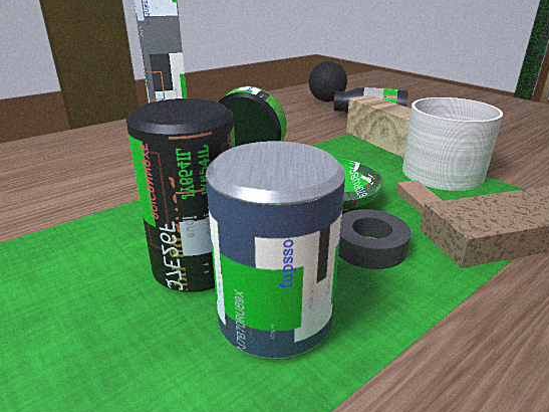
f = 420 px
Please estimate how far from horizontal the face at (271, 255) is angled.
90°
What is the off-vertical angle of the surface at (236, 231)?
0°
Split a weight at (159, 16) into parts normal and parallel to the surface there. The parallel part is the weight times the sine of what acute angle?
90°
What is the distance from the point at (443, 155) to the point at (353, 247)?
6.8 in
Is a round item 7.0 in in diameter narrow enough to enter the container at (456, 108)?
No
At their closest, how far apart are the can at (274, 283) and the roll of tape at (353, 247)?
1.8 in
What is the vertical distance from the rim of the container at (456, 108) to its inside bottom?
2.8 in
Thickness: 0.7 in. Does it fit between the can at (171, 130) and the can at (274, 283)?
No
